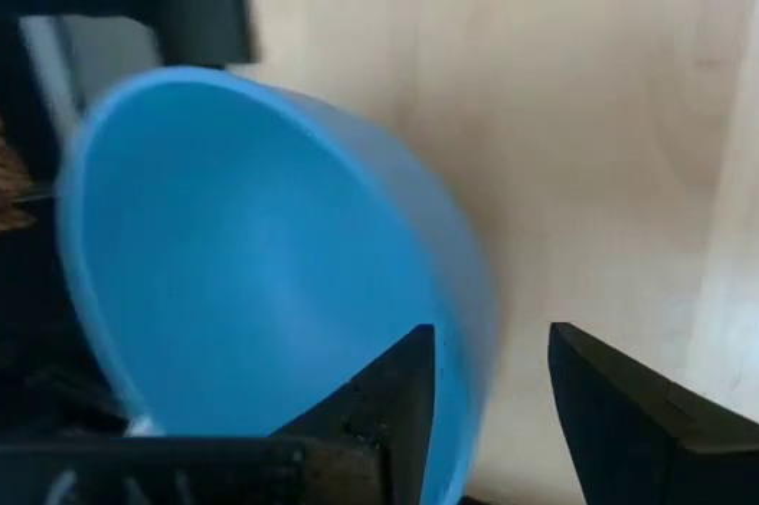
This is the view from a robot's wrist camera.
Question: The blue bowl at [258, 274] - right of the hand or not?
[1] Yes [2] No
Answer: 2

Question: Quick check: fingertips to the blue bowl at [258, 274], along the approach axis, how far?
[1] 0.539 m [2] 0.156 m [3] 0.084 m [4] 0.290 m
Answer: 3

